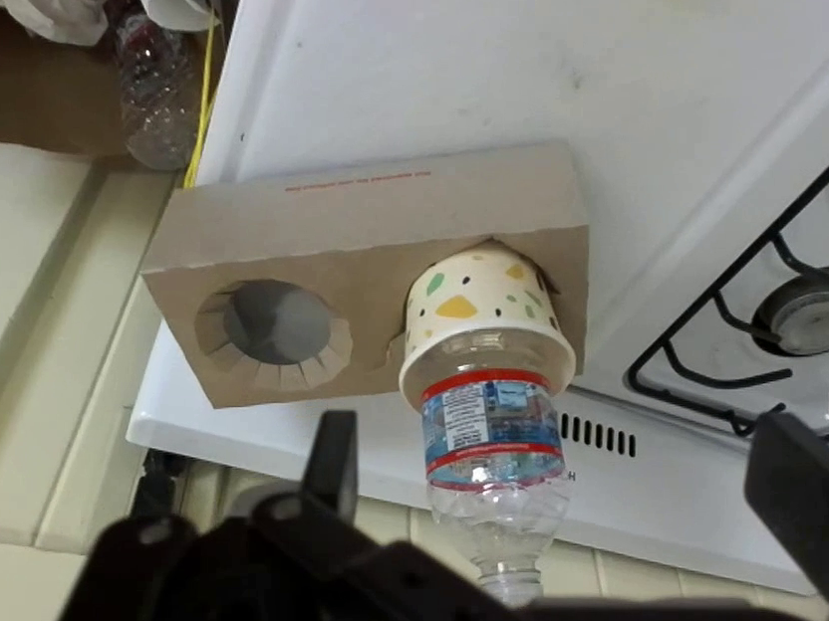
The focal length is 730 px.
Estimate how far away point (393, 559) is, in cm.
9.5
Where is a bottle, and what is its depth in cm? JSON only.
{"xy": [152, 53], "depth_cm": 57.4}
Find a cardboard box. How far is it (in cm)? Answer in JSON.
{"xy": [339, 232], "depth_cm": 35.4}
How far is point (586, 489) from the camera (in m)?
0.578
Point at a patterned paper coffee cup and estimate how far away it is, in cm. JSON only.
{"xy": [480, 290], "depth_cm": 33.3}
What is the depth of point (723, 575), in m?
0.629
